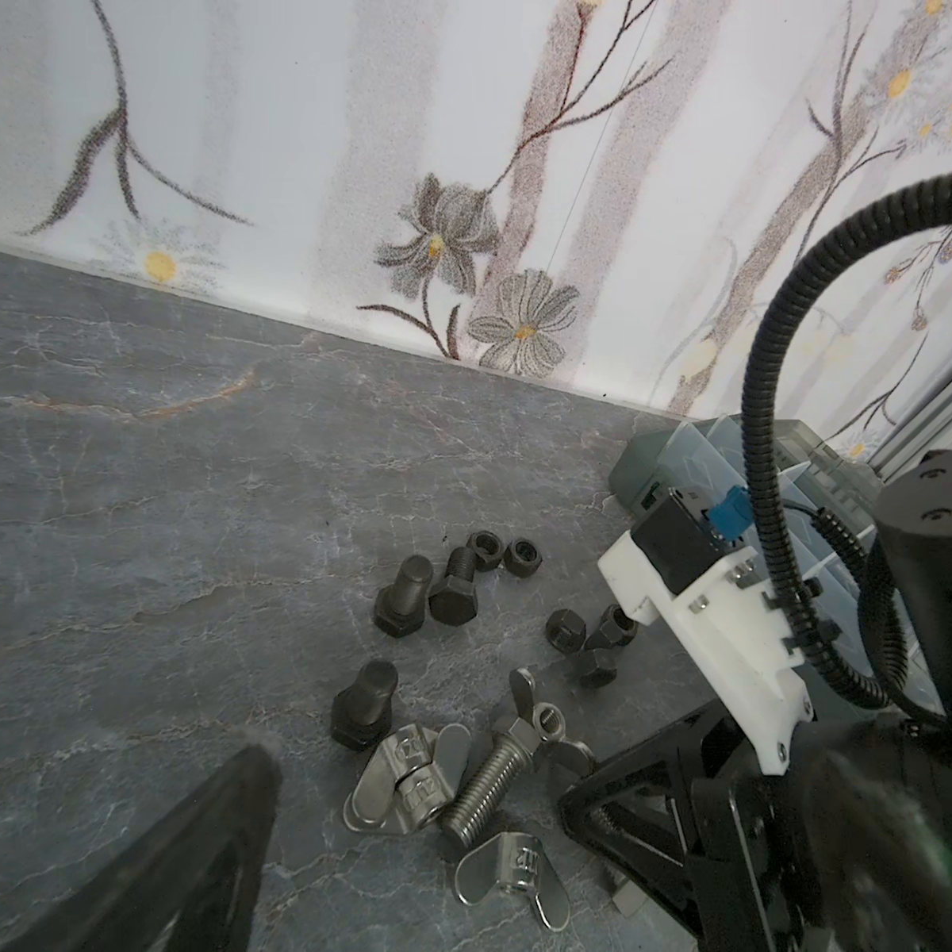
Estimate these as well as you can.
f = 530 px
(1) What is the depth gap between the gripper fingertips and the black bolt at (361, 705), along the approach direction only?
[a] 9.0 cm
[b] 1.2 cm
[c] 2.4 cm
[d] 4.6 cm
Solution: a
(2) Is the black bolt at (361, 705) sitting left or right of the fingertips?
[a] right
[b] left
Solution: b
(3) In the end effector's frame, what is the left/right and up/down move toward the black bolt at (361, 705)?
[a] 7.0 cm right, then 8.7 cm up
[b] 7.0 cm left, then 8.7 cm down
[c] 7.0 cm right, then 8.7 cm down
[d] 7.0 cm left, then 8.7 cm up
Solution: b
